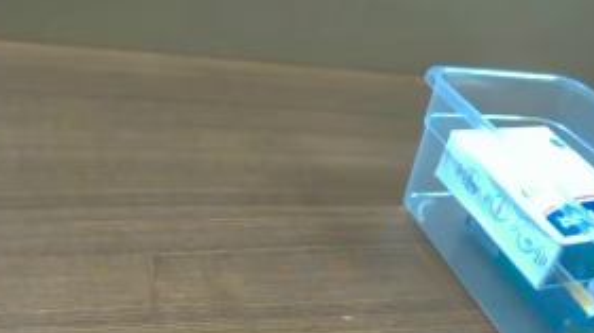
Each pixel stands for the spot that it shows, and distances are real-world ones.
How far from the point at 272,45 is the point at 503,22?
0.786 feet

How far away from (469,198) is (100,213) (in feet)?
0.718

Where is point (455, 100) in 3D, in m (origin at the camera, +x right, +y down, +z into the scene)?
(0.094, -0.040, 0.415)

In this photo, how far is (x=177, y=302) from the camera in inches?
14.11

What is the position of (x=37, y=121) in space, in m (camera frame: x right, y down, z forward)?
(-0.181, -0.031, 0.474)

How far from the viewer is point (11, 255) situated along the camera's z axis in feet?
1.182

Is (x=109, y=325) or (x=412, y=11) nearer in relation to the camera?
(x=109, y=325)

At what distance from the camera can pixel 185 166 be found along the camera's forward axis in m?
0.468

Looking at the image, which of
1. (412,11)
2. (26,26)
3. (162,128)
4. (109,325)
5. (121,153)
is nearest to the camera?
(109,325)

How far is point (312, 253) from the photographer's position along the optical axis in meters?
0.417

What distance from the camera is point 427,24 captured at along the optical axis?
671 millimetres

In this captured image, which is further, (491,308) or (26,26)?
(26,26)

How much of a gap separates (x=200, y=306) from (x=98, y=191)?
11.1cm

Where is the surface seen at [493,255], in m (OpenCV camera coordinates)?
(0.111, 0.050, 0.396)

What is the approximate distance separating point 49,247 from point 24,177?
2.64 inches

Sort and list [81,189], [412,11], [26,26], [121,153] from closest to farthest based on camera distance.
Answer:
[81,189]
[121,153]
[26,26]
[412,11]

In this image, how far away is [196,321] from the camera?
0.351 meters

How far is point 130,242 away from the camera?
1.283 ft

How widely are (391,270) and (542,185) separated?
3.95 inches

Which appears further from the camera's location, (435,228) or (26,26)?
(26,26)

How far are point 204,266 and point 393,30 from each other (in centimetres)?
36.4

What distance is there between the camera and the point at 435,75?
1.447 feet

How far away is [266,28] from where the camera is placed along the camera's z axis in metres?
0.626
